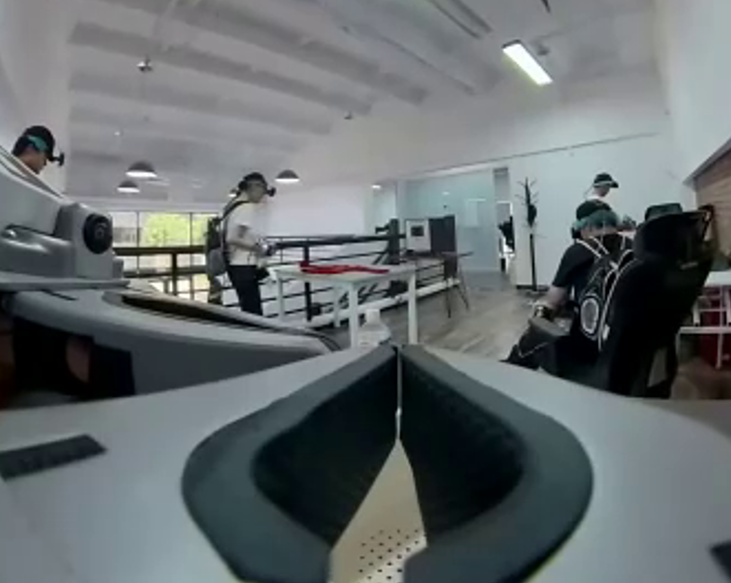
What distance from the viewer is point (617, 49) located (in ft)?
8.638

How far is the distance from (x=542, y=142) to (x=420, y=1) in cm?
276.0

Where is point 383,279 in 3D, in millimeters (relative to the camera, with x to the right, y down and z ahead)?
(141, -94, 2729)

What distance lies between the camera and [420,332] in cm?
367.1

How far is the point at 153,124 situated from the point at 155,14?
119.42 inches

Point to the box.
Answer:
(369, 555)

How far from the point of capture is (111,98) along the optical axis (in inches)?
153.45

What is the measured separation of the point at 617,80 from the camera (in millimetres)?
3127

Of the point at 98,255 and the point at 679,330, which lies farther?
the point at 679,330

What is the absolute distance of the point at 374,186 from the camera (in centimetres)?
556.0

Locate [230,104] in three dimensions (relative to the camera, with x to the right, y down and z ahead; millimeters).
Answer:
(-2348, -2956, 4792)

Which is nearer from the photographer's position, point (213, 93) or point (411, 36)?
point (411, 36)

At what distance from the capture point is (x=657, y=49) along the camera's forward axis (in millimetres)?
2329

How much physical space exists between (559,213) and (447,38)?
2.883 m

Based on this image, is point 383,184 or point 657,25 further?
point 383,184

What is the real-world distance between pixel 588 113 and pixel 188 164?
22.116 feet

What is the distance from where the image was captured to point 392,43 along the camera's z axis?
3.213 meters

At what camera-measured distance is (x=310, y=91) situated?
4604 mm
